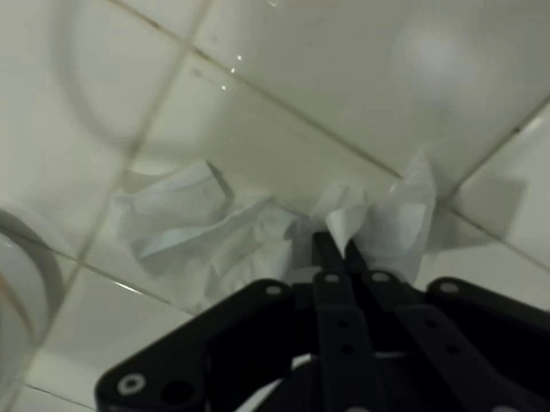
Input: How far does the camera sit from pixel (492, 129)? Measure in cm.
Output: Depth: 14.8 cm.
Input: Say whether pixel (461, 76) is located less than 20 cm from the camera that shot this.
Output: Yes
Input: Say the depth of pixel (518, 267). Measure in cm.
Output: Approximately 18.1 cm.
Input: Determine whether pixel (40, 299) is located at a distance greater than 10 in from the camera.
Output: No
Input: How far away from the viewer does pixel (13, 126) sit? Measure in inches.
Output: 6.1 in, roughly.
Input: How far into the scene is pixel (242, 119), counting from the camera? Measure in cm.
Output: Depth: 15.0 cm.
